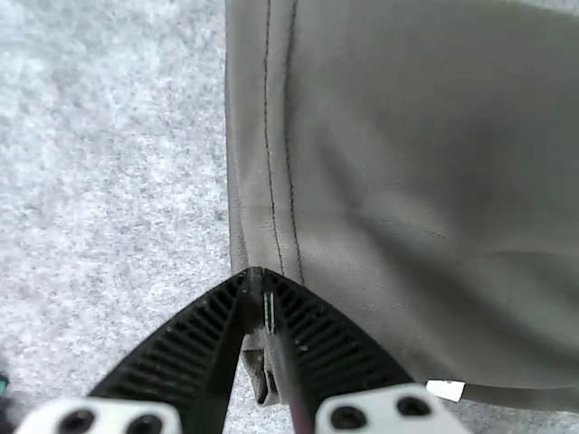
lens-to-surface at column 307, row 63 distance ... 119 mm
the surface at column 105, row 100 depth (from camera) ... 131 mm
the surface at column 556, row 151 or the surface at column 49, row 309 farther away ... the surface at column 49, row 309
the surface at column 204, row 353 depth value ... 90 mm
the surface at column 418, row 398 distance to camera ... 75 mm
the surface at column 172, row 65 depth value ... 126 mm
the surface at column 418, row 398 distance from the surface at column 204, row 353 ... 44 mm
